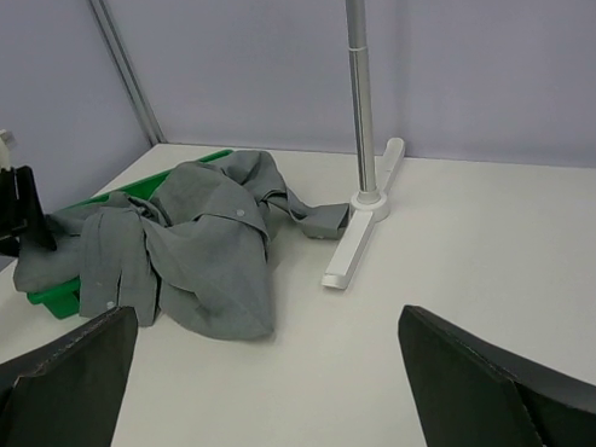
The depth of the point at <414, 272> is 625 mm.
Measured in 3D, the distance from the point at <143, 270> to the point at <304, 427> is 316 mm.
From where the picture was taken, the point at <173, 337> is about 616 mm away.
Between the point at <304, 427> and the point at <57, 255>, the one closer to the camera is the point at <304, 427>.
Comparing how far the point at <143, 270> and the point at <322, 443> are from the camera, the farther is the point at <143, 270>.
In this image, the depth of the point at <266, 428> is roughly 484 mm.
